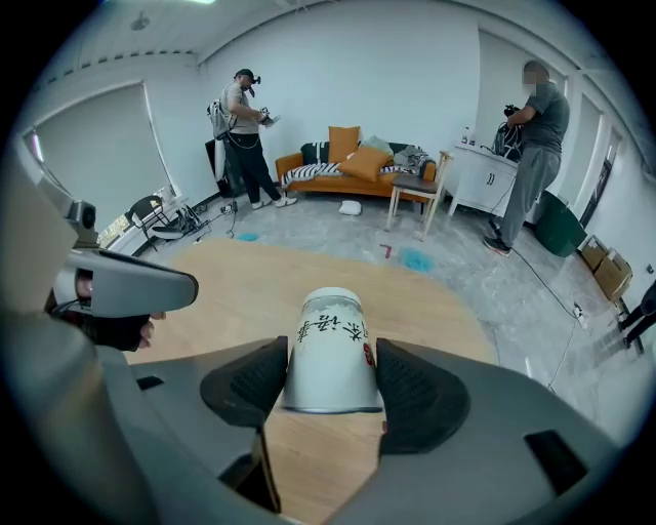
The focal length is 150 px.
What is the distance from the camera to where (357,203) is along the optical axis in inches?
60.92

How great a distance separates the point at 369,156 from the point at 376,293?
157.9 cm

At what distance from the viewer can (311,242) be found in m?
1.209

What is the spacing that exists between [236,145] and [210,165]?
1.742m

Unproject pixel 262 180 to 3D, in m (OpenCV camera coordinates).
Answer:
(-0.750, -0.919, 1.477)

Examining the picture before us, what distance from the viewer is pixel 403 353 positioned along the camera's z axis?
0.227 feet

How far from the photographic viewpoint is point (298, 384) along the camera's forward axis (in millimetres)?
70

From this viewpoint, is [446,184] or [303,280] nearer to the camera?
[303,280]

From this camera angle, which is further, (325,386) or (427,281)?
(427,281)

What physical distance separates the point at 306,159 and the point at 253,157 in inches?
32.74

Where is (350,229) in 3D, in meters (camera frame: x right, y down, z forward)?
(0.157, -0.315, 1.315)

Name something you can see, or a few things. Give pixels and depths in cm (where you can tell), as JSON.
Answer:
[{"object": "wooden chair", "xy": [415, 195]}, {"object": "orange sofa", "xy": [330, 185], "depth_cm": 152.6}, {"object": "cup", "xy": [330, 349], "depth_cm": 8.2}]

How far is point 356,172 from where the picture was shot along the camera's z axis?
129.5cm

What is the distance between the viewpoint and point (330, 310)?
102 millimetres

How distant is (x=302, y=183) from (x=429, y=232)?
1400mm

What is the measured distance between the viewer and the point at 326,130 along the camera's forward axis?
5.396 ft

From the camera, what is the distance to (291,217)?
1.535m

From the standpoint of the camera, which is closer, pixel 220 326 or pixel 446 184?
pixel 220 326
